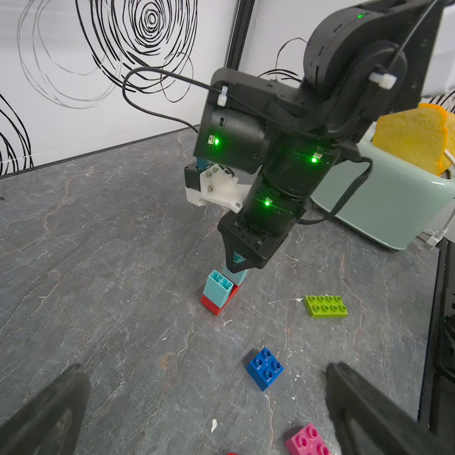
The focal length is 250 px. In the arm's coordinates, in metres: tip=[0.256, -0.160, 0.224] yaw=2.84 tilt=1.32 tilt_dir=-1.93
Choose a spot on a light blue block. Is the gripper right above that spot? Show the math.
Light blue block: at (217, 289)
Where the gripper would land: below the picture
Error right in the picture ≈ 0.050 m
Error up in the picture ≈ 0.162 m
Picture right, in the arm's axes = (cos(yaw), sin(yaw)) = (cos(2.84), sin(2.84)) = (-0.955, 0.297)
Picture up, in the arm's axes = (-sin(yaw), cos(yaw)) = (-0.297, -0.955)
Move = error right · picture right + error up · picture up = 0.050 · (-0.955, 0.297) + 0.162 · (-0.297, -0.955) = (-0.096, -0.140) m
Goal = tip + move = (0.256, -0.160) + (-0.096, -0.140) = (0.160, -0.300) m
Distance to move = √((-0.096)² + (-0.140)²) = 0.170 m
Lined up (within 0.02 m)? 0.170 ≥ 0.02, so no
